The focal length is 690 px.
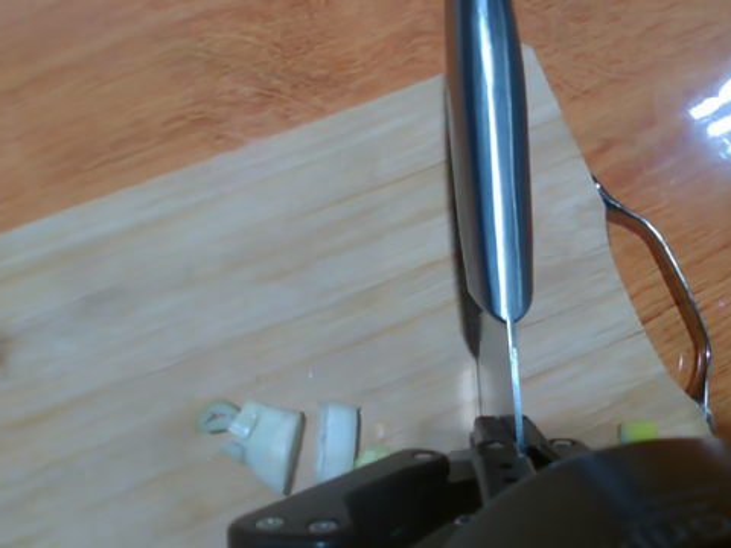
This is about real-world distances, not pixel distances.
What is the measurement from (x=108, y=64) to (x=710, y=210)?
27.2 cm

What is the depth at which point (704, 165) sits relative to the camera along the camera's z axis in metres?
0.302

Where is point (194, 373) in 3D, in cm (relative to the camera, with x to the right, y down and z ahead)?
(-6.7, 3.9, 27.0)

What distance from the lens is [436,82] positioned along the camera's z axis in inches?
11.52

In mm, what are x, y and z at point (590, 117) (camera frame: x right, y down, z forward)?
(100, -70, 306)

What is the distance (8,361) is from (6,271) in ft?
0.116

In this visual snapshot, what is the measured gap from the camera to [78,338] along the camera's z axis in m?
0.272

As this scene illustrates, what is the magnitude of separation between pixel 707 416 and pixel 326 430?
15.1 centimetres

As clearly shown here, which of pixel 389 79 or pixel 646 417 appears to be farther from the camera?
pixel 389 79

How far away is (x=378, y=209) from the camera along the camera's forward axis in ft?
0.930

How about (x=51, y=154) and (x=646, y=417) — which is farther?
(x=51, y=154)

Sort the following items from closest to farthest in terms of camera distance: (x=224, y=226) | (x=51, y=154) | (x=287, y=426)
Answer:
1. (x=287, y=426)
2. (x=224, y=226)
3. (x=51, y=154)

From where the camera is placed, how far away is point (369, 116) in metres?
0.290

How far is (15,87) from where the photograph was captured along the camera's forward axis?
30.6cm

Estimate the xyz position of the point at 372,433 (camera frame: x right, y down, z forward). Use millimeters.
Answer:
(3, 62, 267)

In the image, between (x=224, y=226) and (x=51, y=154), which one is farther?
(x=51, y=154)

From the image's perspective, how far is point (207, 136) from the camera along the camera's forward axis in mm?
303

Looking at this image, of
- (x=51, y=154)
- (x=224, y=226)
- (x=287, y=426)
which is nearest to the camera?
(x=287, y=426)

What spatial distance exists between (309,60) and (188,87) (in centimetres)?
5.5

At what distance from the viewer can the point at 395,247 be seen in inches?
11.05

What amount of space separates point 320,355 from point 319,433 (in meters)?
0.030

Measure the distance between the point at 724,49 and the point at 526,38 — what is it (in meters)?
0.091

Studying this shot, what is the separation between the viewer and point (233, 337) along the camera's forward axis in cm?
27.3
